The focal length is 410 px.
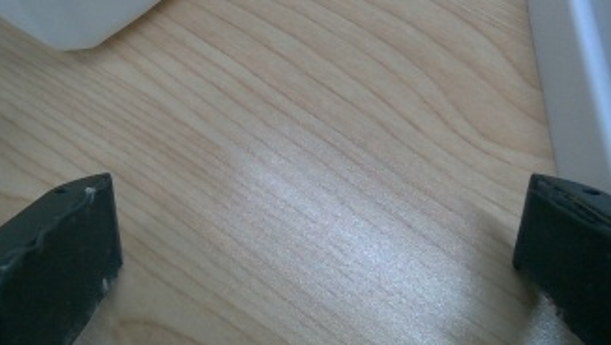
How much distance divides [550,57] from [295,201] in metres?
0.089

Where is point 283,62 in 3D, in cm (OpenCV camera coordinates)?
(-0.7, -3.4, 12.5)

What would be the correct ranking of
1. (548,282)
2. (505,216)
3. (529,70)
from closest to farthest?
(548,282), (505,216), (529,70)

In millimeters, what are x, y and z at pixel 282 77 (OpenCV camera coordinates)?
(-7, -29, 122)

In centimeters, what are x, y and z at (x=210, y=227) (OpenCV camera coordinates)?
(-2.4, 1.4, 10.1)

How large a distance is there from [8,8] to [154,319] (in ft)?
0.298

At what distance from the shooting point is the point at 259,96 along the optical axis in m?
0.119

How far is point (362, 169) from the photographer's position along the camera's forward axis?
0.110 m

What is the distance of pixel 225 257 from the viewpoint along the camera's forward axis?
0.098m

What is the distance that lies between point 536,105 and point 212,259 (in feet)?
0.333

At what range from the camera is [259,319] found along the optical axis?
9.3cm

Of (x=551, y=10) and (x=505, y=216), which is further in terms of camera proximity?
(x=551, y=10)

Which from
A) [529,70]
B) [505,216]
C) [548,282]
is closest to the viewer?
[548,282]

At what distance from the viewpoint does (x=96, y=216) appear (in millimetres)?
74

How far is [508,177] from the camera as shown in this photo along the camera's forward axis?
4.39 inches

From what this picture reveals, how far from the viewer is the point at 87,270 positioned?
0.235ft

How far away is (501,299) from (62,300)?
0.092m

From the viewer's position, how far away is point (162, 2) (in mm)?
133

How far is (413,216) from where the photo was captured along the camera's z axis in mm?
105

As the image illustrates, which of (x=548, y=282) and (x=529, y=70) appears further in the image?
(x=529, y=70)

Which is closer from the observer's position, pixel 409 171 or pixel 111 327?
pixel 111 327

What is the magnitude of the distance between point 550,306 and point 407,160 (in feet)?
0.154

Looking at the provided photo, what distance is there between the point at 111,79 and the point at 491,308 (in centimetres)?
11.9
